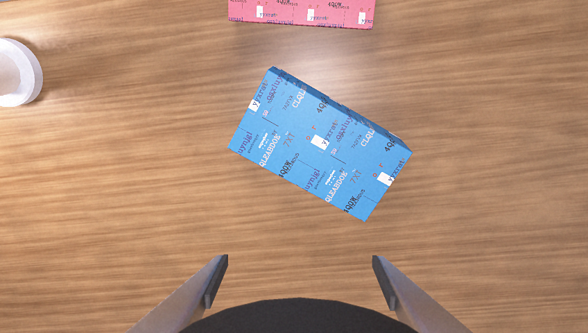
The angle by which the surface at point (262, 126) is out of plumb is 90°.
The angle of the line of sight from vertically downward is 18°.
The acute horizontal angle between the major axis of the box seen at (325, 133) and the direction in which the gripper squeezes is 29°.
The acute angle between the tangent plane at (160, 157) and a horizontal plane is 0°.
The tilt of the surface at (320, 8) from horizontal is 0°.
